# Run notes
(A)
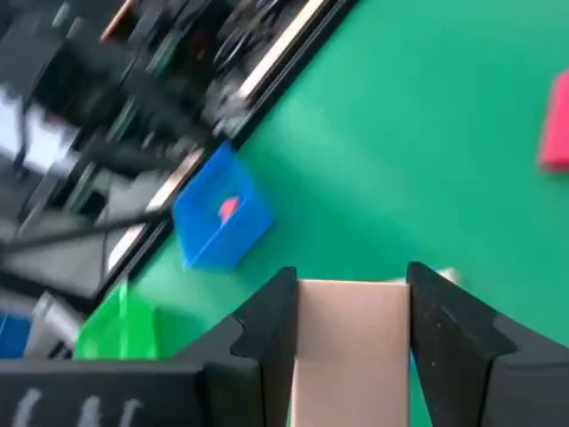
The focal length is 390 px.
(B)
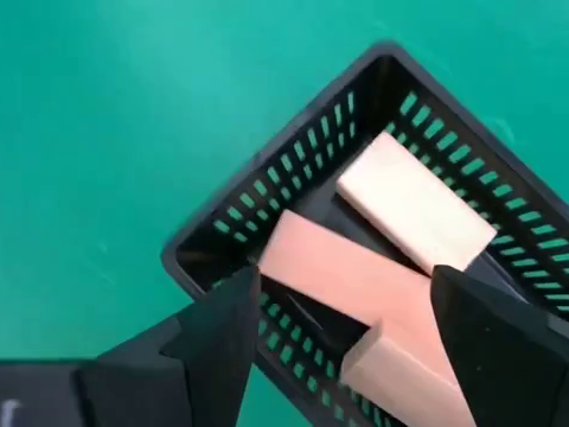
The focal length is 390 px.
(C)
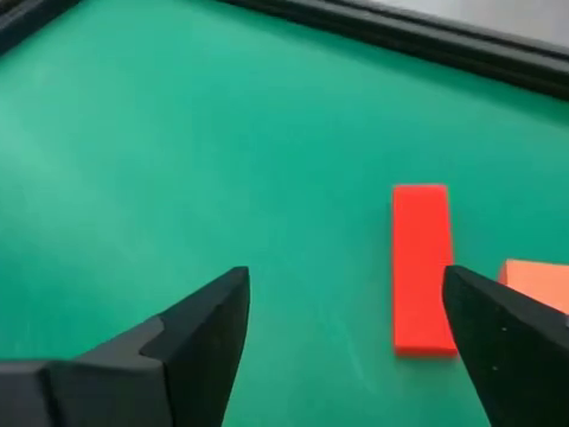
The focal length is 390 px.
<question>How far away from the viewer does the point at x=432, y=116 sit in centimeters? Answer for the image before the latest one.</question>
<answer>13.2</answer>
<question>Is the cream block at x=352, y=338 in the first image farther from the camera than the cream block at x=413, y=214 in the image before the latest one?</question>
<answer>nope</answer>
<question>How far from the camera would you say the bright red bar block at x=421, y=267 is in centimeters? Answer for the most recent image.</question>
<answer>16.4</answer>
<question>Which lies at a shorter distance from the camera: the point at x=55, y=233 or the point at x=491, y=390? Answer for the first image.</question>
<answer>point at x=491, y=390</answer>
